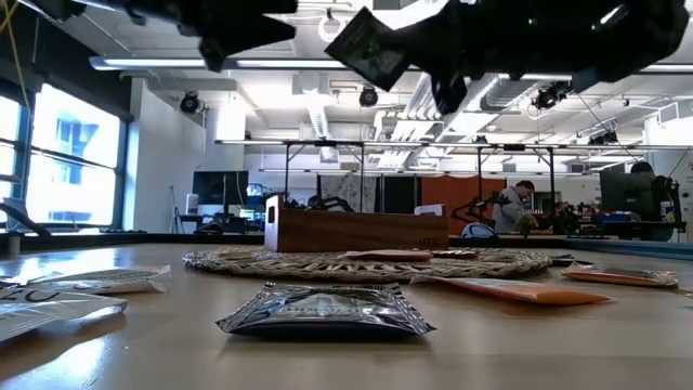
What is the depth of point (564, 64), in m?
0.343
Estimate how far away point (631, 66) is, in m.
0.346
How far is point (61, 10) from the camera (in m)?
0.310
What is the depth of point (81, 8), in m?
0.356
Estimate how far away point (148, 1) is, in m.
0.297
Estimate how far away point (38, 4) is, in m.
0.288
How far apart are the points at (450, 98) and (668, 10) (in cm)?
19.8
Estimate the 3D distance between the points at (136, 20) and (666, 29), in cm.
47.9
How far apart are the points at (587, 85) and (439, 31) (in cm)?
15.7
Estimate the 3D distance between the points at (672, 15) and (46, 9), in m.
0.544
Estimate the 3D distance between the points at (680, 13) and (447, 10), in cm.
22.0
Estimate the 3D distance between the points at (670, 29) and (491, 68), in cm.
15.6
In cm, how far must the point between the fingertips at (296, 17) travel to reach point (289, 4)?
2.5
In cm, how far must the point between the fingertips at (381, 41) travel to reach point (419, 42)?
3.9
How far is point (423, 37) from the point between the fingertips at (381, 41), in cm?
4.1
